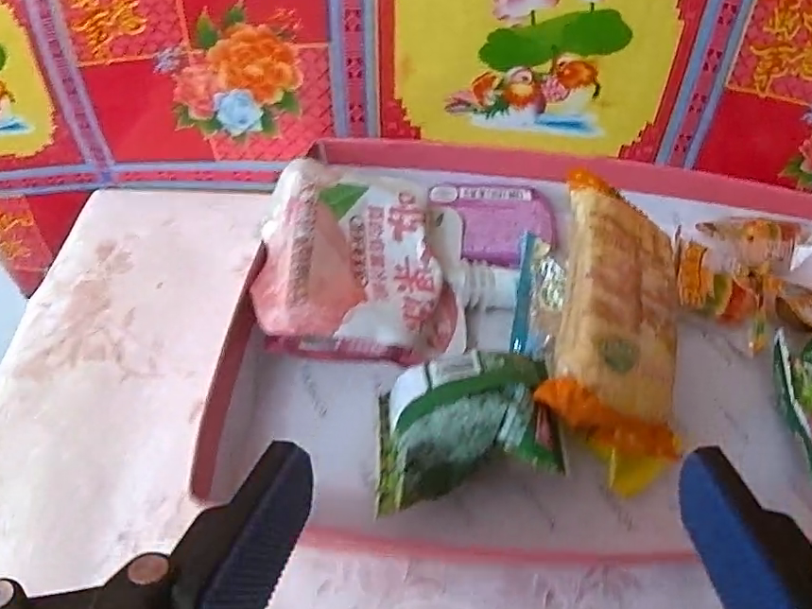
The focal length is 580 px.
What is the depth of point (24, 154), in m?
0.24
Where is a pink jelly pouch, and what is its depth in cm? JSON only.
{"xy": [351, 280], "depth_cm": 19.4}
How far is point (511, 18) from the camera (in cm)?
20.8
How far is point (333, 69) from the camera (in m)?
0.22
